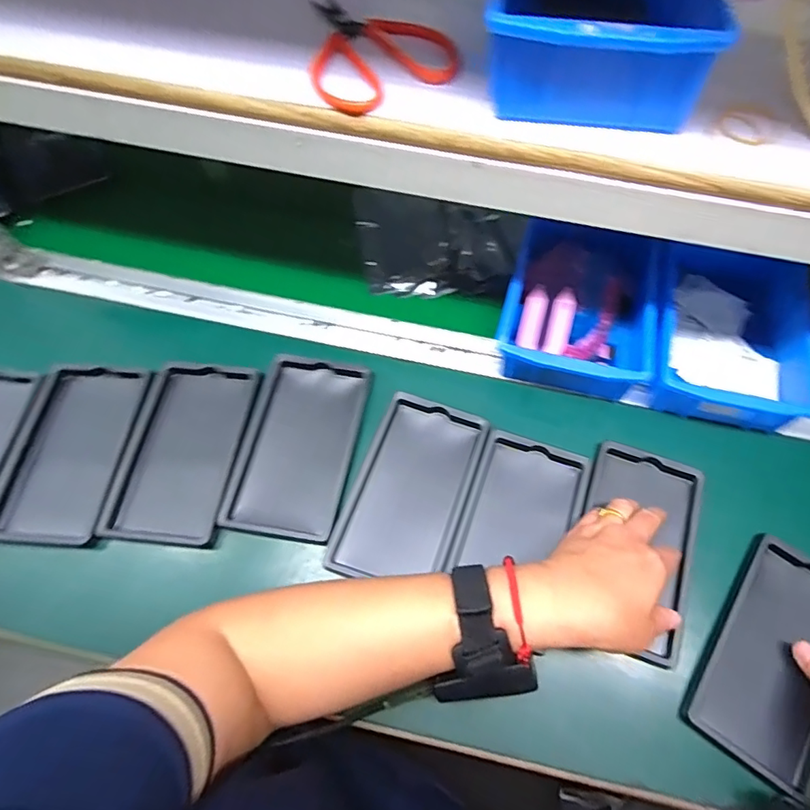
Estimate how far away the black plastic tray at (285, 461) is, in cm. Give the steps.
Edge pixels: (322, 361), (272, 536)
Actual size ≈ 16.0 cm
Size in pixels = √((322 - 272)² + (536 - 361)²) = 182 px
Focal length ≈ 520 px
Depth = focal length · actual size / size in pixels = 520 · 16.0 / 182 = 45.7 cm
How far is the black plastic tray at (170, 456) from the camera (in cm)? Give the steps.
Edge pixels: (206, 365), (152, 542)
Actual size ≈ 16.2 cm
Size in pixels = √((206 - 152)² + (542 - 365)²) = 185 px
Depth = focal length · actual size / size in pixels = 520 · 16.2 / 185 = 45.5 cm
